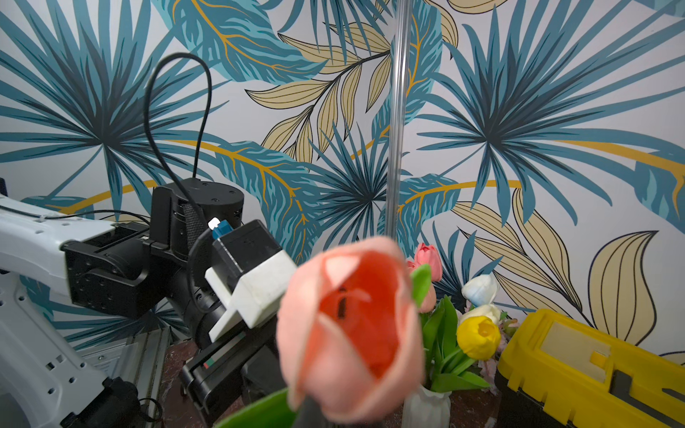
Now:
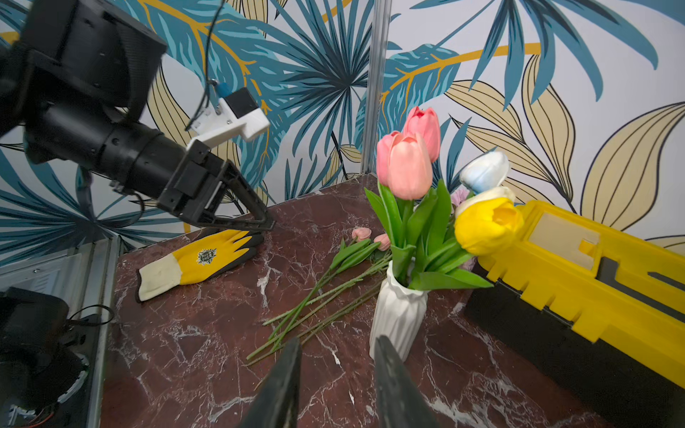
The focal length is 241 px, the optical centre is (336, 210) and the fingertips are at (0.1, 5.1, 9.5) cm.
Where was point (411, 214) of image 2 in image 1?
[425, 322]
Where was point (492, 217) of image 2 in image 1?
[478, 330]
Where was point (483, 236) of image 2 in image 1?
[474, 344]
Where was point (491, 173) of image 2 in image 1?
[483, 292]
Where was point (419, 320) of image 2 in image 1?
[443, 426]
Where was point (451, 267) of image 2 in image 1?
[461, 369]
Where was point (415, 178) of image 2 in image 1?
[422, 297]
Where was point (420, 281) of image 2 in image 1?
[439, 383]
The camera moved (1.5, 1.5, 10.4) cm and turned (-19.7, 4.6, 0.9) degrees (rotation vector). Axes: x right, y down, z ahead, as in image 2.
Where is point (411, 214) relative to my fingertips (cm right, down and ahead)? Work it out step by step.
Same point in image 1: (425, 322)
Lens distortion: small, but non-square pixels can throw off triangulation
Depth by eye ≈ 22.5 cm
Right of the camera = (x − centre x) × depth / focal length = (411 − 336) × 22.5 / 241 = 7.0 cm
Down from the camera = (y − centre y) × depth / focal length = (214 − 210) × 22.5 / 241 = 0.4 cm
Offset = (right, down, depth) − fingertips = (7.0, 0.4, 22.5) − (0.1, 5.1, 9.5) = (6.9, -4.7, 13.0) cm
Is that point where the fingertips would close? no
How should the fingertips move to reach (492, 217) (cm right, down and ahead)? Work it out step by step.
Same point in image 1: (478, 330)
Lens distortion: small
With the camera's turn undone = (478, 330) rotated by (19.7, -4.6, -0.9) degrees = (442, 234)
Disparity in x = 442 − 492 = -50 px
Pixels from centre = 442 − 336 = 106 px
Depth = (focal length × move right − pixels from centre × move ahead) / disparity = (241 × 1.5 − 106 × 10.4) / (-50) = (361.5 − 1102.4) / (-50) = -740.9 / (-50) = 14.8 cm
Right of the camera = (x − centre x) × depth / focal length = (492 − 336) × 14.8 / 241 = 9.6 cm
Down from the camera = (y − centre y) × depth / focal length = (217 − 210) × 14.8 / 241 = 0.4 cm
Offset = (right, down, depth) − fingertips = (9.6, 0.4, 14.8) − (0.1, 5.1, 9.5) = (9.5, -4.7, 5.3) cm
Is that point where the fingertips would close? no
